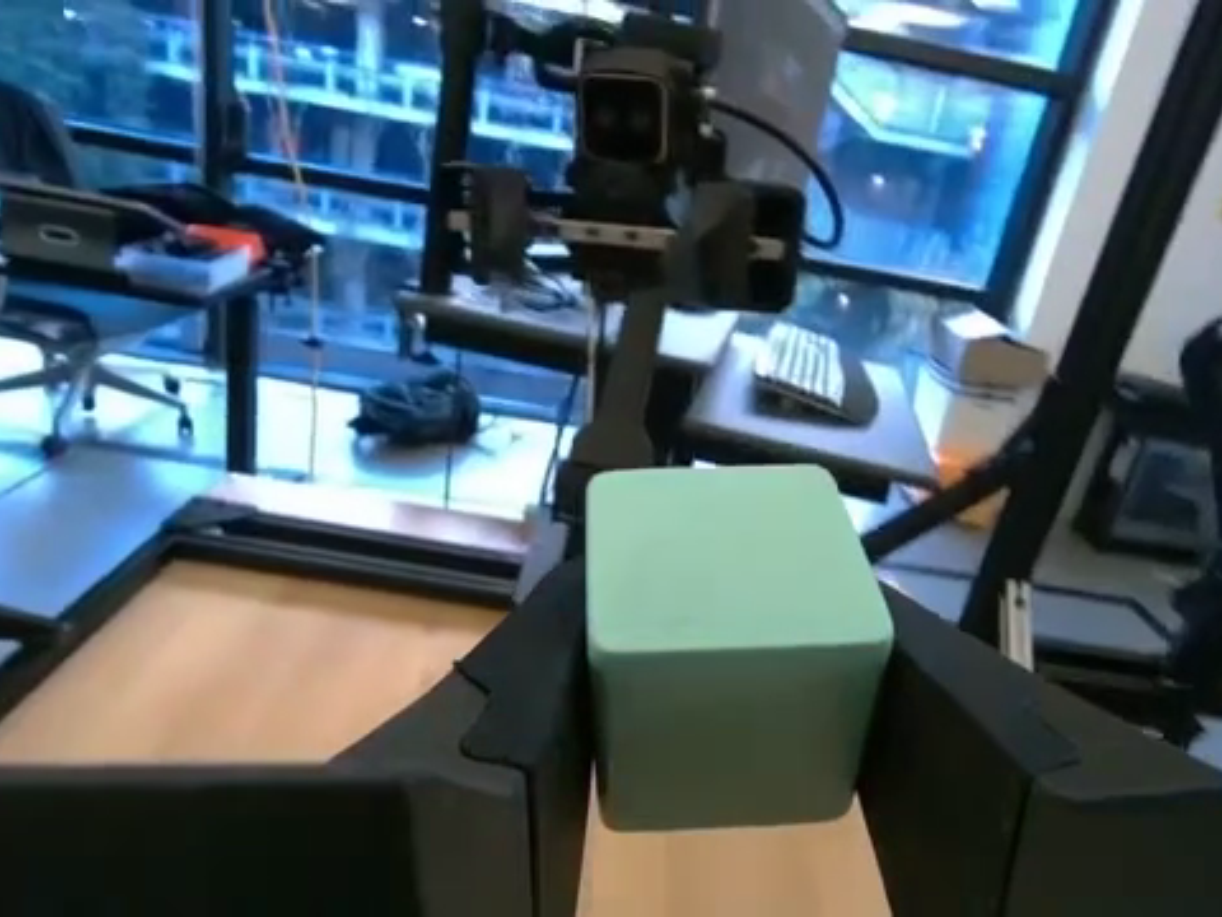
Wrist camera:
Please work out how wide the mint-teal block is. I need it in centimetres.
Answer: 3.0 cm.
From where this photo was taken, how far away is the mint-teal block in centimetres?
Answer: 8.2 cm.
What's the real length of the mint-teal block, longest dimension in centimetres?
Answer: 4.2 cm.
